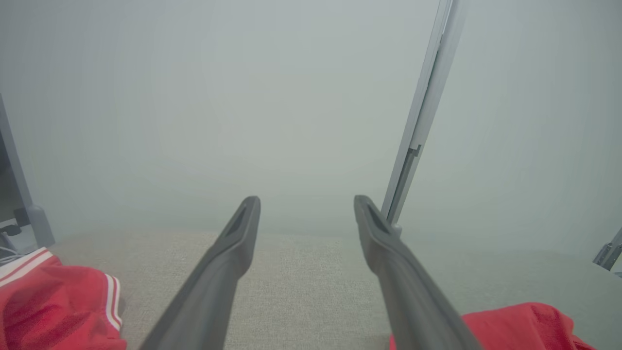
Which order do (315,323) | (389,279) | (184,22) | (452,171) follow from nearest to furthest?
(389,279), (315,323), (184,22), (452,171)

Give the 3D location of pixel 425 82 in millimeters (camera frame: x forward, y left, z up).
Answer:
(600, -297, 263)

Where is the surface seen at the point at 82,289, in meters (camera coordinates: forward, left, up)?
(0.205, 0.202, -0.093)

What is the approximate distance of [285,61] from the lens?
1.791 ft

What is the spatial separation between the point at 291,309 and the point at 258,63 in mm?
507

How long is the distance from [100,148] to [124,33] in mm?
271

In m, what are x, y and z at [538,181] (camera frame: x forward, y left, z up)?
(0.743, -0.742, 0.016)

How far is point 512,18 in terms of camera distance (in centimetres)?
55.3

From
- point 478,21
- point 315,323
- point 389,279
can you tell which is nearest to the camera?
point 389,279

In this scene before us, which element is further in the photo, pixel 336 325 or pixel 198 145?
pixel 198 145

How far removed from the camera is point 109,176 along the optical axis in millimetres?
596

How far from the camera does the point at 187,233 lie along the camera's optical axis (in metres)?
0.408

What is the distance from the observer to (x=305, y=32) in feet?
1.730

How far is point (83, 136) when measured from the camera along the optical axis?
21.65 inches

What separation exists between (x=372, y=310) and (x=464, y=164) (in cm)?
60.6

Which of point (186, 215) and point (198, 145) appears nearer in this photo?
point (198, 145)

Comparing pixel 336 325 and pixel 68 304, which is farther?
pixel 336 325

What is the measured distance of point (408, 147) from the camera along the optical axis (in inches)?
26.49

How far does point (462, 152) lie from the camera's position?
685 millimetres

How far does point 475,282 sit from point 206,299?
432 millimetres

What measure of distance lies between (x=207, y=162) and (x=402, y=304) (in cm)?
63.0

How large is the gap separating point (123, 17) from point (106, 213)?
0.482 meters

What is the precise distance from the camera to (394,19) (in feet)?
1.759
